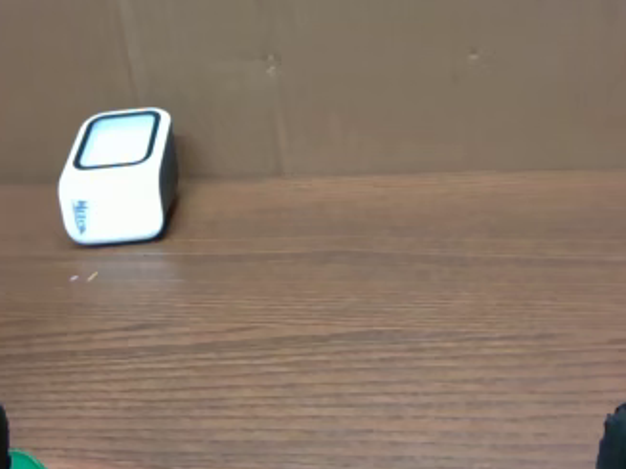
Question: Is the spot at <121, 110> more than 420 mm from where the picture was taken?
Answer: yes

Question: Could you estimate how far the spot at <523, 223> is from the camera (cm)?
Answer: 51.7 cm

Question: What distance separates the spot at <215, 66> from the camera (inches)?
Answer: 24.1 in

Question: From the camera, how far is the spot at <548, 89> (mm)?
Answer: 561 mm

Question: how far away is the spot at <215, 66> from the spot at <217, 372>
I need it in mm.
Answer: 338 mm

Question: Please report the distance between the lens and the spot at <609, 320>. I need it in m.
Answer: 0.397 m

